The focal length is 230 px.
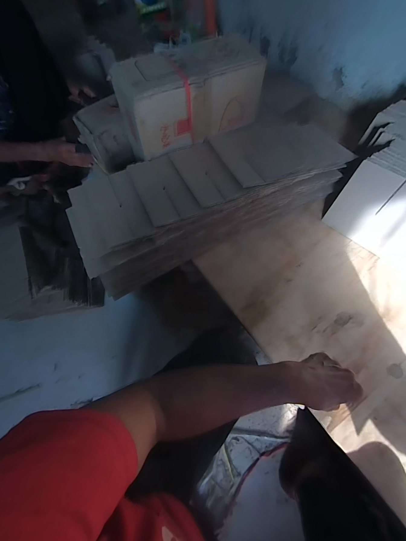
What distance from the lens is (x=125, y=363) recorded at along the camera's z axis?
80.2 cm

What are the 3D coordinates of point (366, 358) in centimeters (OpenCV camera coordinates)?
(32.8, 17.6, 46.6)

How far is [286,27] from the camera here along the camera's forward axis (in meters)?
0.80

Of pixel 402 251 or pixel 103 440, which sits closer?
pixel 103 440

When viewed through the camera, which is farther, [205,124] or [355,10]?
[355,10]

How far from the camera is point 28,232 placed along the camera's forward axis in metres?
0.78

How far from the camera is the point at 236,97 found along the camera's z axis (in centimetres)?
47.9

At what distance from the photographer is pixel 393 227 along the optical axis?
1.672ft

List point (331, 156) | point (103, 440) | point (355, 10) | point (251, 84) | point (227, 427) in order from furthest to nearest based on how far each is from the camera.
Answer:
point (355, 10)
point (331, 156)
point (251, 84)
point (227, 427)
point (103, 440)

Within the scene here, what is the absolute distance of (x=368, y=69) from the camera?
679 millimetres

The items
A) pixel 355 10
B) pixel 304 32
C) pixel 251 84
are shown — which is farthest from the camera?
pixel 304 32

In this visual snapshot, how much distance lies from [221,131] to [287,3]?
641 mm

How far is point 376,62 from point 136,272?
34.61 inches

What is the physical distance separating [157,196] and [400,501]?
662 millimetres

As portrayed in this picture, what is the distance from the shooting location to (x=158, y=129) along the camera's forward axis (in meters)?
0.46

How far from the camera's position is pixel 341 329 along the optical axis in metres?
0.49

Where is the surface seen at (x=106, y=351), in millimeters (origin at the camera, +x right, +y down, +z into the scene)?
(-340, 284, 817)

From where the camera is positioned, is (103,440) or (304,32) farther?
(304,32)

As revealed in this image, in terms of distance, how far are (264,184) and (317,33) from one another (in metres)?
0.67

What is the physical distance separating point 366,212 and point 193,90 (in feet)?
1.48

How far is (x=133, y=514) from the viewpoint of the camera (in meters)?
0.21

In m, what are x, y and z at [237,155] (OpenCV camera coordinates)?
(0.075, -0.247, 0.500)

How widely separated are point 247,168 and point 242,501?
2.792ft
